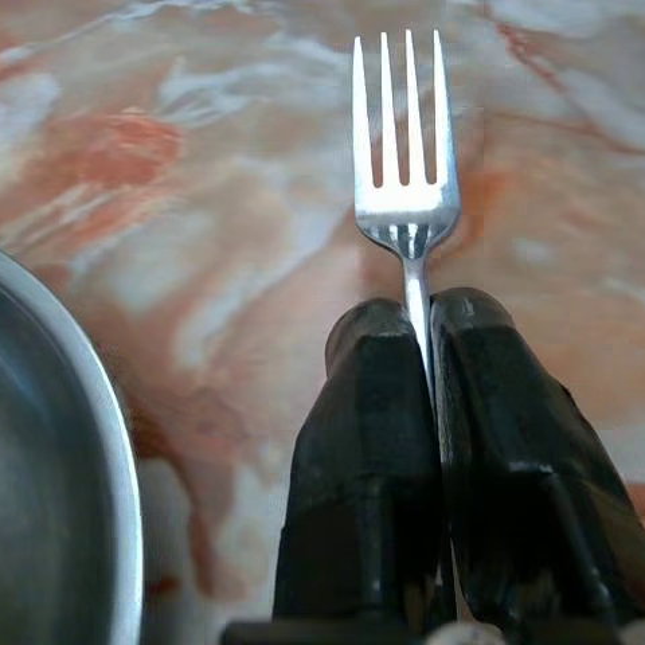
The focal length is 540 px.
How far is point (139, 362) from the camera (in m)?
0.15
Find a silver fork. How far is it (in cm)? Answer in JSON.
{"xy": [406, 218], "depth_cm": 12.1}
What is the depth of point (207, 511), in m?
0.12
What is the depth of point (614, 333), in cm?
15.3
